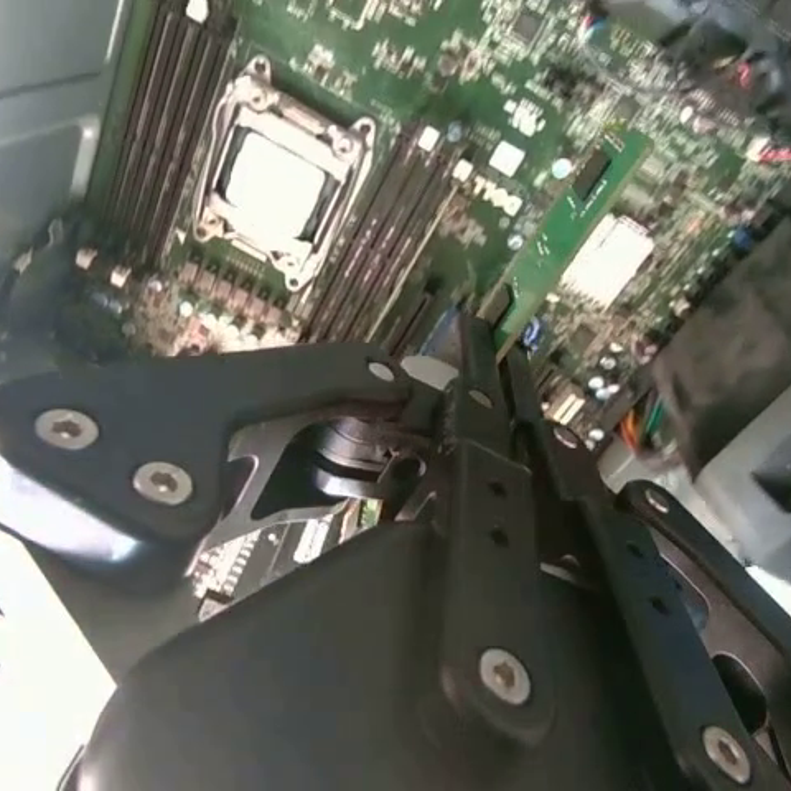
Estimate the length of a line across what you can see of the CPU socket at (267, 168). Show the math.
Physical size ≈ 7.7 cm
Endpoints: (209, 137), (348, 212)
Size in pixels = √((348 - 209)² + (212 - 137)²) = 158 px
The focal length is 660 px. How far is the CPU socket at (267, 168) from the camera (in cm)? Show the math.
Distance from the camera = focal length · physical size / size in pixels = 660 · 7.7 / 158 = 32.2 cm
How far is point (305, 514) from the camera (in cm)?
11.1
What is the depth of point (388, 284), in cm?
35.8
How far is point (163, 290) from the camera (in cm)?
37.5
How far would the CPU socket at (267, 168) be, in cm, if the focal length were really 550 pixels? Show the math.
Distance from the camera = focal length · physical size / size in pixels = 550 · 7.7 / 158 = 26.8 cm
